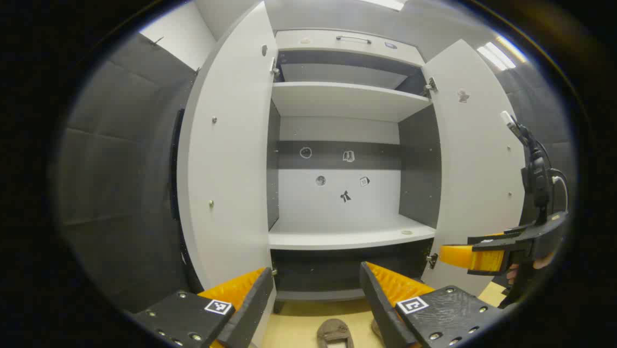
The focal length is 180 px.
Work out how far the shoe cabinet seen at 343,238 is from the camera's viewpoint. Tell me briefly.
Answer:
About 38.5 cm from the camera.
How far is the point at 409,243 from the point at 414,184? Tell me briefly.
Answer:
~24.7 cm
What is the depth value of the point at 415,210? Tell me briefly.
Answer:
Roughly 49.9 cm.
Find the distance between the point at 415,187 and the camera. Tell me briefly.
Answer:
Approximately 51.8 cm.
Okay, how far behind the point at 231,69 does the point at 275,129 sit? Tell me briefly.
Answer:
Close to 38.7 cm.
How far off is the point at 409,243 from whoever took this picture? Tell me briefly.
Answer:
About 49.9 cm.
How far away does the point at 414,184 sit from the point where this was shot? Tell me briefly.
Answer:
52.5 cm from the camera.
